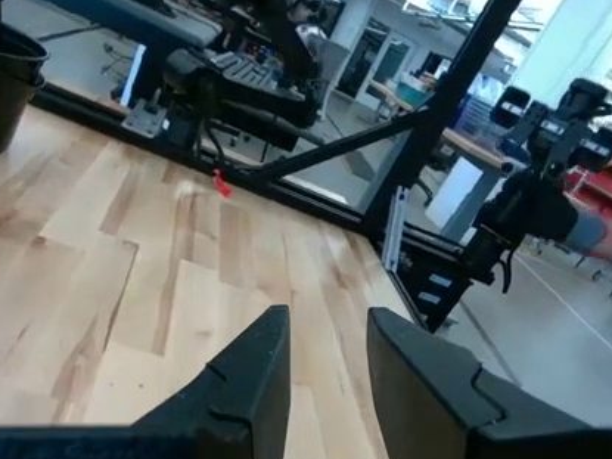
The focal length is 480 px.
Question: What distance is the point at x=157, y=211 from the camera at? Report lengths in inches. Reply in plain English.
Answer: The point at x=157, y=211 is at a depth of 22in.

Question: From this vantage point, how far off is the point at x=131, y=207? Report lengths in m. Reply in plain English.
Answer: Measured from the camera, the point at x=131, y=207 is 0.53m away.

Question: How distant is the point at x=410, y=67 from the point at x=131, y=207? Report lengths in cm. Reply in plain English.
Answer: The estimated distance from the point at x=410, y=67 to the point at x=131, y=207 is 460cm.

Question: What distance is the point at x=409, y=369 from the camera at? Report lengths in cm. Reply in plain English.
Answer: The camera is separated from the point at x=409, y=369 by 8cm.

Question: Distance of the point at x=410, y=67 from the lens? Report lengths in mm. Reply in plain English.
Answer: Looking through the camera, the point at x=410, y=67 is about 4698mm away.

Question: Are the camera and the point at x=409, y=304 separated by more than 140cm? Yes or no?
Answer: no

